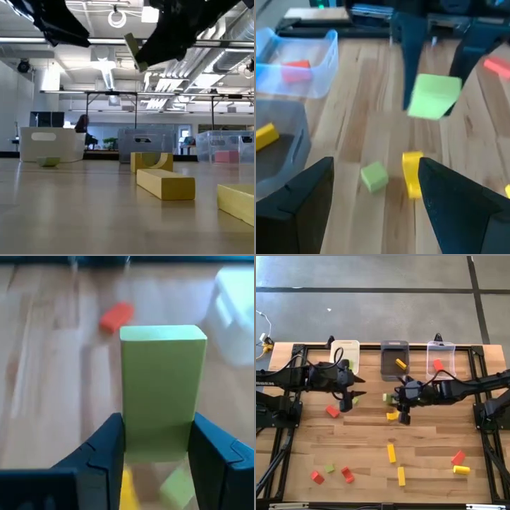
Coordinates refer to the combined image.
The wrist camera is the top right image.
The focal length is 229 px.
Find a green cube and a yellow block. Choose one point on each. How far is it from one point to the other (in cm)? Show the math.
Green cube: pixel (373, 175), depth ≈ 33.2 cm
Yellow block: pixel (412, 173), depth ≈ 34.8 cm
Difference in the image plane ≈ 6.0 cm
Depth difference = 34.8 − 33.2 = 1.6 cm
Distance = √(difference in the image plane² + depth difference²) = √(6.0² + 1.6²) = 6.2 cm
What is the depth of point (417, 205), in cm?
32.9
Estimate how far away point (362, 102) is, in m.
0.469
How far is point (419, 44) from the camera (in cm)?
18.9
